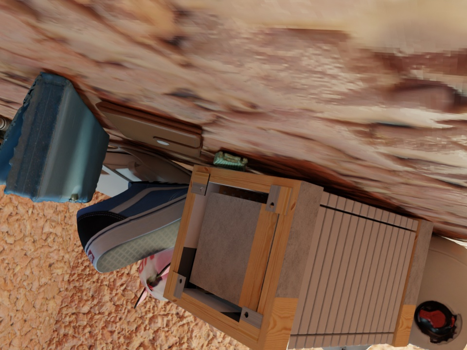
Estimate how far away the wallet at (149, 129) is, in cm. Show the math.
Opposite edges: (96, 107), (202, 138)
Actual size: about 10.0 cm
Size in pixels = sqrt((202 - 96)^2 + (138 - 107)^2) = 110 px
Focal length: about 450 px
Distance = focal length * actual size / size in pixels = 450 * 10.0 / 110 = 40.9 cm
